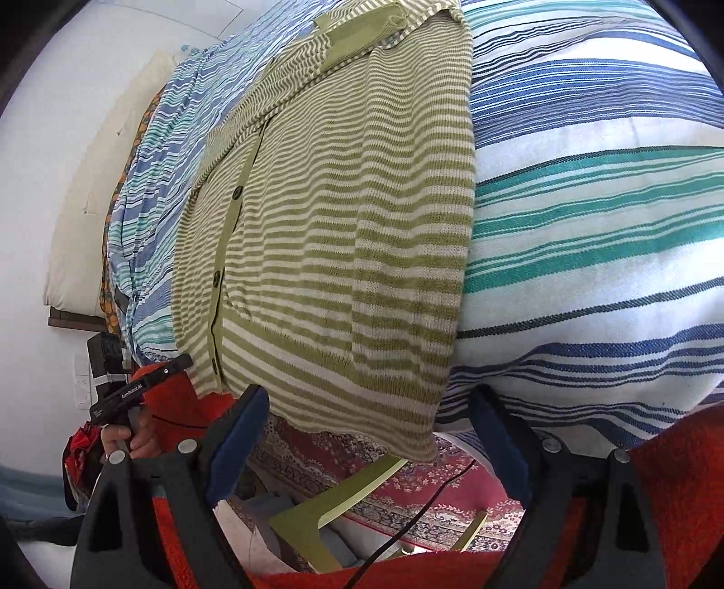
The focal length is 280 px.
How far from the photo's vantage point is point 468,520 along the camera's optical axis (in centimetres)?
48.5

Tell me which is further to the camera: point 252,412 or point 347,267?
point 347,267

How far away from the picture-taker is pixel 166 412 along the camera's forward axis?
40.1 centimetres

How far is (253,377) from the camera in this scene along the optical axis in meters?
0.170

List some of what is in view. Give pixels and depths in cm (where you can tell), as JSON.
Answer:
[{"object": "patterned rug", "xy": [385, 494], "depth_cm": 61.6}, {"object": "cardigan", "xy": [344, 218], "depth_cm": 12.5}, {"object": "pillow", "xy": [95, 195]}, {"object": "green chair", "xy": [340, 503], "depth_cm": 34.0}]

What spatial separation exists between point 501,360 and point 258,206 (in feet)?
0.639

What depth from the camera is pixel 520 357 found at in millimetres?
78

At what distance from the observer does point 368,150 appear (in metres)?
0.119

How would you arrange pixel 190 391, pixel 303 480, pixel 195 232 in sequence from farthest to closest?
pixel 303 480 → pixel 190 391 → pixel 195 232

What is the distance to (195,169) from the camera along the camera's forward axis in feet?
1.557

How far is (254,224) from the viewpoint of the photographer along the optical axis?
19.1 cm

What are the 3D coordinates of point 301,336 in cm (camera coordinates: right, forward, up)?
(-3.2, 13.2, -1.2)

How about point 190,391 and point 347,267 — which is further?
point 190,391

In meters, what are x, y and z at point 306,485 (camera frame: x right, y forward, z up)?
(-0.197, 0.776, -0.568)

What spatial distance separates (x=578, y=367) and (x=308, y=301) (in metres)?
0.114

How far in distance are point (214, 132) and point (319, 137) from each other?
1.388ft

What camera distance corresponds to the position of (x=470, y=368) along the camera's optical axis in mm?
90

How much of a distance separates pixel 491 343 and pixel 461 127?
3.45 inches
